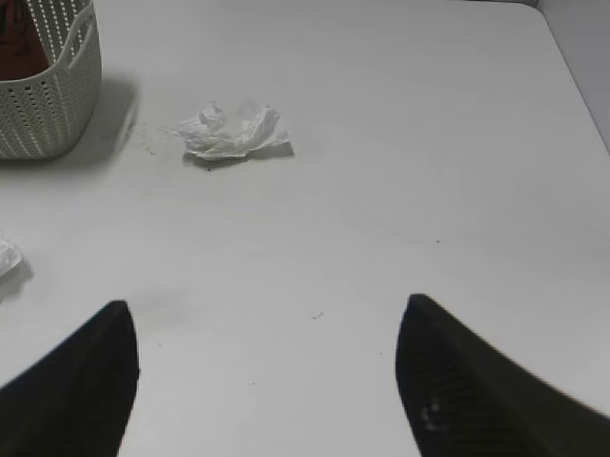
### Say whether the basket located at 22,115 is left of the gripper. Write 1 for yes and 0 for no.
1

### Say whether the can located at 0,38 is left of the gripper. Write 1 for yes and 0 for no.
1

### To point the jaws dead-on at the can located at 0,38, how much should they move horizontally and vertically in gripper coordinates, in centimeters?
Left: 19.8 cm, up: 4.5 cm.

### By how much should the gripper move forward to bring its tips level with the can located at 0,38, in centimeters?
32.4 cm.

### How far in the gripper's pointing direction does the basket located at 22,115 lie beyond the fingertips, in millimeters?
298 mm.

